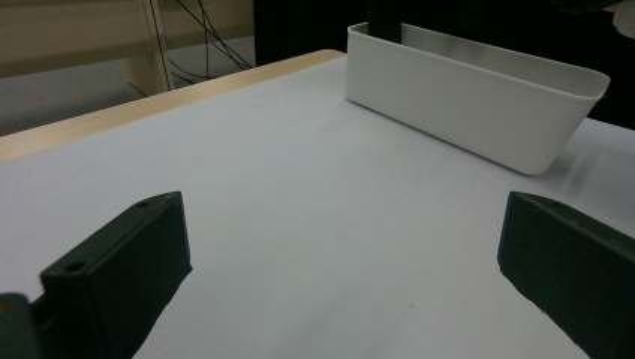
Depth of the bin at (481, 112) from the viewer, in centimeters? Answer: 34.1 cm
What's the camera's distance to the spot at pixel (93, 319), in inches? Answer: 2.2 in
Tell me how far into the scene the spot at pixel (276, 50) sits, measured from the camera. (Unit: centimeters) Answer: 156.8 cm
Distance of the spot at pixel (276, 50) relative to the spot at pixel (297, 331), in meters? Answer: 1.559 m
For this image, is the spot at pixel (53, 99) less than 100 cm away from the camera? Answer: no
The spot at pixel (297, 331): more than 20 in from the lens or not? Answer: no
